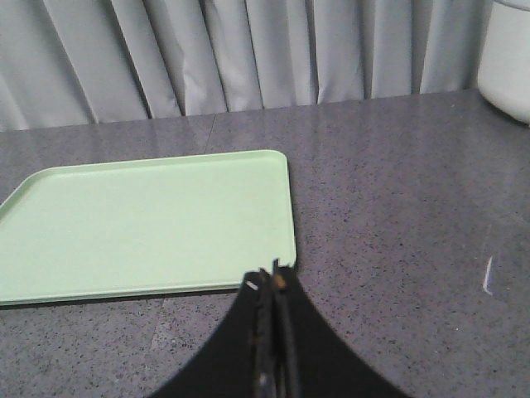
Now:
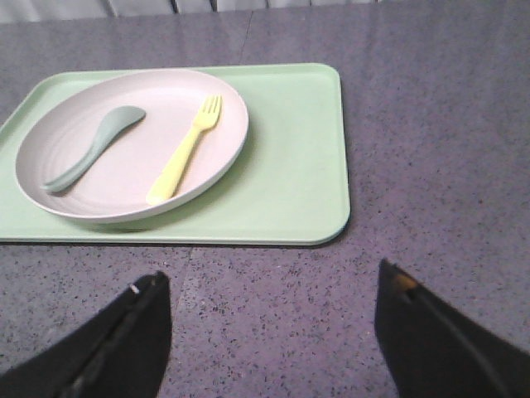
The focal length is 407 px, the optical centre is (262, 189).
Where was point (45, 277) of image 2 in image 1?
[31, 333]
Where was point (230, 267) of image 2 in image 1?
[197, 311]
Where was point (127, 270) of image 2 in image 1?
[106, 321]
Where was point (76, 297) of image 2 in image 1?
[59, 347]
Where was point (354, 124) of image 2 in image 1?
[299, 194]
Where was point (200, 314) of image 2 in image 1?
[171, 350]
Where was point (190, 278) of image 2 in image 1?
[162, 322]
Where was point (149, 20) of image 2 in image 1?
[127, 124]
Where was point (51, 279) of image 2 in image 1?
[37, 334]
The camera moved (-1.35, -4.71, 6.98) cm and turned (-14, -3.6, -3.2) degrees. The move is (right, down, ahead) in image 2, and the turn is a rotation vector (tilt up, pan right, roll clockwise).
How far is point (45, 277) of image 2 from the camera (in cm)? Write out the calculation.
Match in image 1: (31, 333)
Lens distortion: small
Without the rotation = (31, 333) rotated by (14, 3.6, 3.2) degrees = (70, 214)
Parallax in y = 214 − 277 = -63 px
Pixels from centre = 214 − 189 = 25 px
Depth = (focal length × move down − pixels from centre × move ahead) / parallax = (407 × (-4.71) − 25 × 6.98) / (-63) = (-1916.97 − 174.5) / (-63) = -2091.47 / (-63) = 33.2 cm
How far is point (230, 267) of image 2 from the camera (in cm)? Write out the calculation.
Match in image 1: (197, 311)
Lens distortion: small
Without the rotation = (197, 311) rotated by (14, 3.6, 3.2) degrees = (222, 205)
Parallax in y = 205 − 267 = -62 px
Pixels from centre = 205 − 189 = 16 px
Depth = (focal length × move down − pixels from centre × move ahead) / parallax = (407 × (-4.71) − 16 × 6.98) / (-62) = (-1916.97 − 111.68) / (-62) = -2028.65 / (-62) = 32.7 cm
